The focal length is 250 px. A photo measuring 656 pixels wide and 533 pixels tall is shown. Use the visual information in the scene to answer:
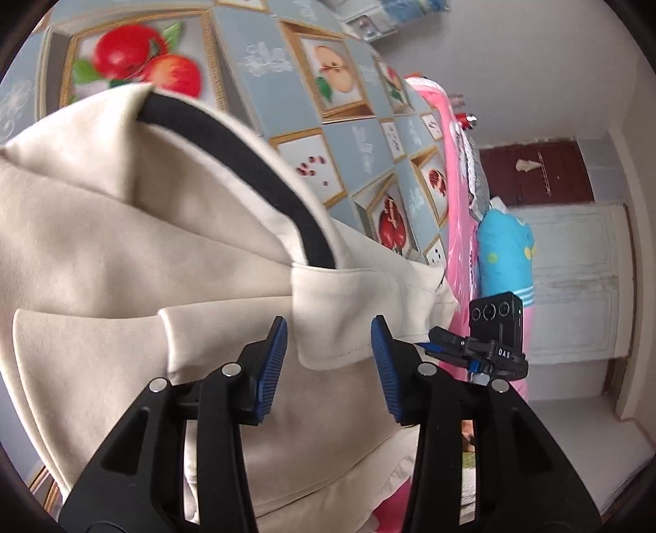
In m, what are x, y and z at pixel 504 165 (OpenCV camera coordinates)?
(2.034, -1.102, 2.269)

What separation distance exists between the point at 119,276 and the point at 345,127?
237mm

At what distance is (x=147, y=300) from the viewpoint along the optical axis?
0.08 m

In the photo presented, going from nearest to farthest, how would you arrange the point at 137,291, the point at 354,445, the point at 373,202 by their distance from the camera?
the point at 137,291 < the point at 354,445 < the point at 373,202

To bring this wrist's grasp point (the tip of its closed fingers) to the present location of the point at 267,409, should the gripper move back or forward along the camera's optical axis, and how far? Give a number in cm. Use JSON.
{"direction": "back", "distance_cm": 5.7}

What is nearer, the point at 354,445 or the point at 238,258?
the point at 238,258

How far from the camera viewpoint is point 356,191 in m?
0.24

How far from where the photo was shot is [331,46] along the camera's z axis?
22.4cm

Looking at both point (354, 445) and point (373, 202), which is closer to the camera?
point (354, 445)

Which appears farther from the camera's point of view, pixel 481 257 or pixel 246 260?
pixel 481 257

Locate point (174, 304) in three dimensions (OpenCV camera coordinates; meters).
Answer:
(-0.063, 0.018, 0.087)

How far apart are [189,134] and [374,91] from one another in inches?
12.35

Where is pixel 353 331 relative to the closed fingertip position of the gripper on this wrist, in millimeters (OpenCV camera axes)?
(15, 10, 23)

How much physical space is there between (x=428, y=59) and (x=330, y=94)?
1945 millimetres

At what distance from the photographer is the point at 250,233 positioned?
0.13m

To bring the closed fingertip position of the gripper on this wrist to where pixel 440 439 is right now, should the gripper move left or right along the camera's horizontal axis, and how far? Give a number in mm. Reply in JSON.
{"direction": "right", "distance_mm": 29}

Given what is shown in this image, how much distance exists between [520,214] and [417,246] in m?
2.70

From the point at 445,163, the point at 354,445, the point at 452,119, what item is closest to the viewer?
the point at 354,445

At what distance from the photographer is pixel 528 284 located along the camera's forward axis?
809 mm

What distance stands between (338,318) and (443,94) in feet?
2.40

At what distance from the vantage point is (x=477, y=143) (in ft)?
7.88

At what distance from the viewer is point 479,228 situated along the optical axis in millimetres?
997

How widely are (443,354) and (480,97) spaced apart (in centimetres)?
249.2

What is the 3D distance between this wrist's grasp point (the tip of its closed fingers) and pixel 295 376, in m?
0.05

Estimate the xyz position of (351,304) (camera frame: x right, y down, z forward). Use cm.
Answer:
(1.3, 2.6, 14.7)

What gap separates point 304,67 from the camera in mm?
186

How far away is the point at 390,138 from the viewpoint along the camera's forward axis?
0.32 metres
